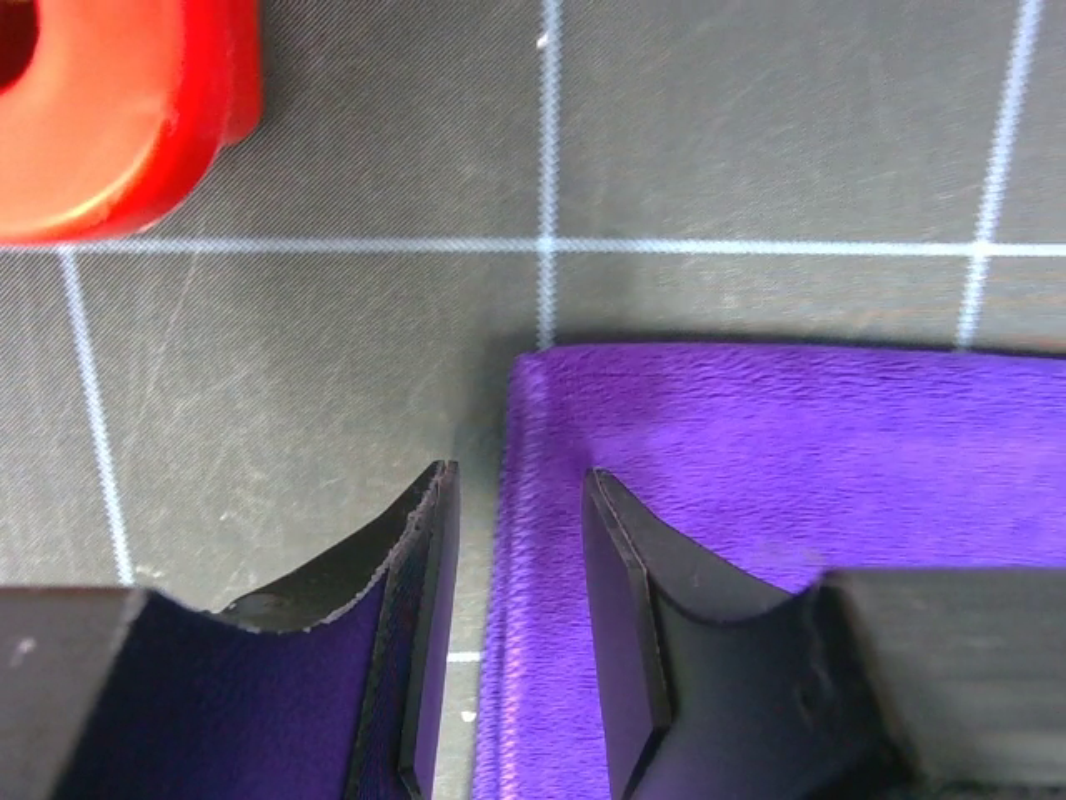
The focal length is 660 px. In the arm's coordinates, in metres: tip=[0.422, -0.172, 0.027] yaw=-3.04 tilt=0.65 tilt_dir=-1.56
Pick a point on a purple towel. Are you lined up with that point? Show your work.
Purple towel: at (801, 459)
Where the gripper would land, going straight down: (517, 468)
Gap right in the picture ~ 0.072 m
Gap up in the picture ~ 0.001 m
Picture right, in the arm's axes = (cos(yaw), sin(yaw)) = (cos(-3.04), sin(-3.04)) = (-0.995, -0.101)
Picture up, in the arm's axes = (-sin(yaw), cos(yaw)) = (0.101, -0.995)
Move = gap right * picture right + gap up * picture up = 0.072 * (-0.995, -0.101) + 0.001 * (0.101, -0.995) = (-0.072, -0.008) m
New position = tip + move = (0.422, -0.172) + (-0.072, -0.008) = (0.350, -0.180) m
Distance to move = sqrt((-0.072)**2 + (-0.008)**2) = 0.072 m
Lined up (within 0.02 m)? 0.072 >= 0.02, so no
